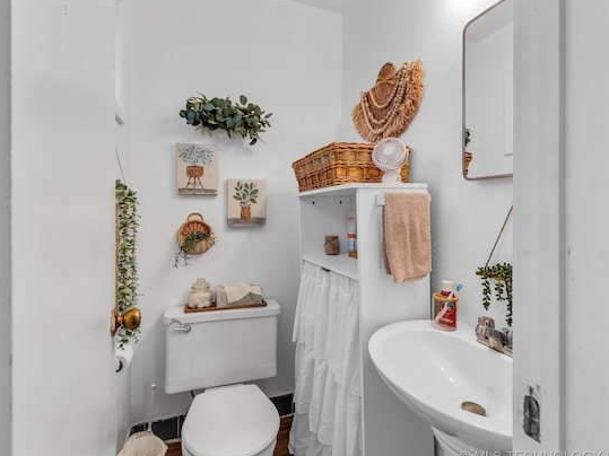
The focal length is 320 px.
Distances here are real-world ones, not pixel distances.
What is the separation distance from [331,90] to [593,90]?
6.18 ft

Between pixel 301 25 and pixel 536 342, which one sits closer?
pixel 536 342

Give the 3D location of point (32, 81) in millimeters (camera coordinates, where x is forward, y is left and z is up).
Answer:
(300, 251, 135)

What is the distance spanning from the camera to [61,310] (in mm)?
376

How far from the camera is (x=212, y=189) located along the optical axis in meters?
1.78

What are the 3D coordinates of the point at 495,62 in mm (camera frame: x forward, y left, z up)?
(1028, -605, 524)

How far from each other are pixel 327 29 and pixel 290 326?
185 centimetres

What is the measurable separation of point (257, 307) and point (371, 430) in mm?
815

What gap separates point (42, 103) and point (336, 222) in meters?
1.52

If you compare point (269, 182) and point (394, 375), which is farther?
point (269, 182)

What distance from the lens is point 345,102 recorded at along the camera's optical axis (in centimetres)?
202

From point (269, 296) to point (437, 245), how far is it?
3.35ft

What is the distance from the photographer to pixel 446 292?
1.15 metres

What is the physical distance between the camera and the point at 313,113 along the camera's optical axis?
201 centimetres

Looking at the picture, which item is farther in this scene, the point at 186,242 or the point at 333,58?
the point at 333,58

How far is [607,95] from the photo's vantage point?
31 centimetres

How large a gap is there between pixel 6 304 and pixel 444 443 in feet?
3.46

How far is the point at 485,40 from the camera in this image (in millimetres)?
1071

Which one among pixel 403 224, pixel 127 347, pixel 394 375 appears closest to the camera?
pixel 394 375

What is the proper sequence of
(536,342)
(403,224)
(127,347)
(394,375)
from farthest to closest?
(127,347)
(403,224)
(394,375)
(536,342)

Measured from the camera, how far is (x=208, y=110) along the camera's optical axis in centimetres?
170

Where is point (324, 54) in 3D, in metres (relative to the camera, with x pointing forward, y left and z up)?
(2.03, -0.13, 1.08)

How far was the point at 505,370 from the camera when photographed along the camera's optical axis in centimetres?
90
